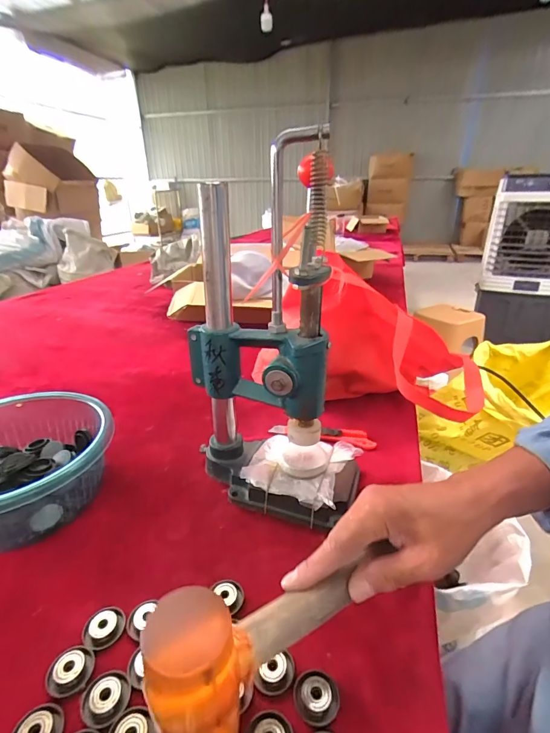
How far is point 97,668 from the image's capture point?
0.294 meters

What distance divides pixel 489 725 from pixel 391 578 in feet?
0.754

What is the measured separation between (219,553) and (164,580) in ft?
0.197

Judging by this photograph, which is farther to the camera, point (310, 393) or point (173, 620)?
point (310, 393)

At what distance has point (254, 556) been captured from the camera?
0.394m

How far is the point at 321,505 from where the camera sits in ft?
1.350

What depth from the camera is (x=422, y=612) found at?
13.08 inches

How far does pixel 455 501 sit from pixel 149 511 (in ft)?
1.115

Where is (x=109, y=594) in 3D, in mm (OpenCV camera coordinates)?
(-154, 213, 347)

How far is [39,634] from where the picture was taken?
317mm

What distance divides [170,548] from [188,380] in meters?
0.368

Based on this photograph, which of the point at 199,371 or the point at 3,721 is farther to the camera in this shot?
the point at 199,371

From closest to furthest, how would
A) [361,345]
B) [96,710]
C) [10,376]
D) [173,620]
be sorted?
[173,620] < [96,710] < [361,345] < [10,376]

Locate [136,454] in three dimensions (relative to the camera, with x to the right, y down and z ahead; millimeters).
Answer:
(-197, 126, 530)

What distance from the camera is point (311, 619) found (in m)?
0.262

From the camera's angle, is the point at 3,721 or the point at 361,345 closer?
the point at 3,721

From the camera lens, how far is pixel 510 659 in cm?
39.5

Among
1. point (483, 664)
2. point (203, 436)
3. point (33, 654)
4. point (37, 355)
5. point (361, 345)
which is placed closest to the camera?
point (33, 654)

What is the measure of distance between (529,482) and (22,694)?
427mm

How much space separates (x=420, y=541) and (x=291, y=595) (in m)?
0.102

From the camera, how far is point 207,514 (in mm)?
449

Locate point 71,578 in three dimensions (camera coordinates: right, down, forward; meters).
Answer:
(-0.198, 0.205, 0.360)

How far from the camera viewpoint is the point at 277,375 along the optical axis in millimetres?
386
